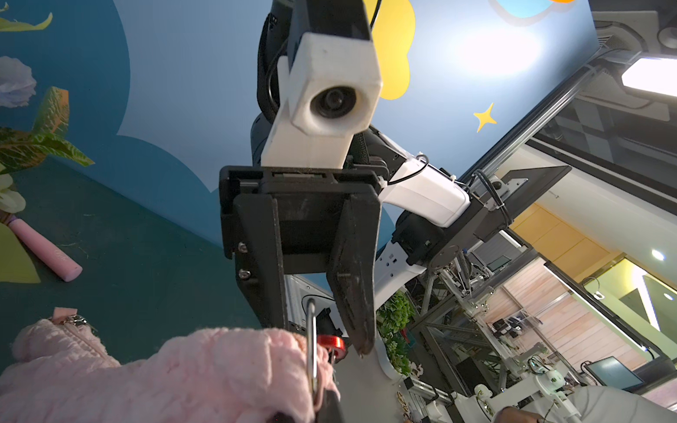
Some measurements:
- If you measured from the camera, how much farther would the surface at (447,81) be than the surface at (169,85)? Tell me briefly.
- Just about 16.1 centimeters.
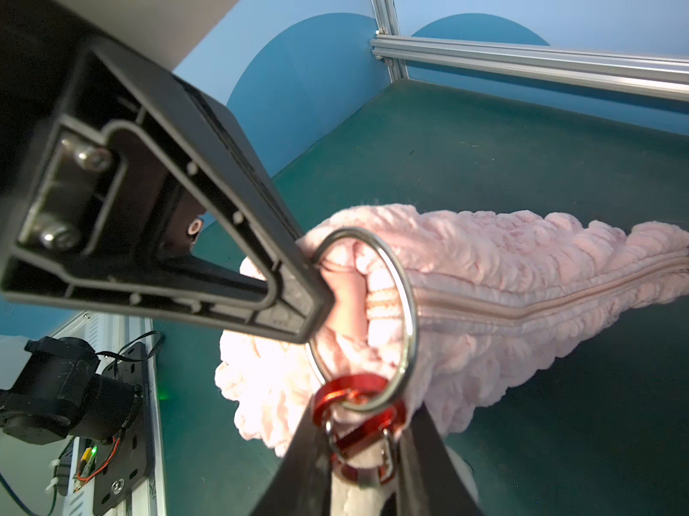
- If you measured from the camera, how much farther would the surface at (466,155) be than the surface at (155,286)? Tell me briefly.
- Just about 39.5 centimeters.
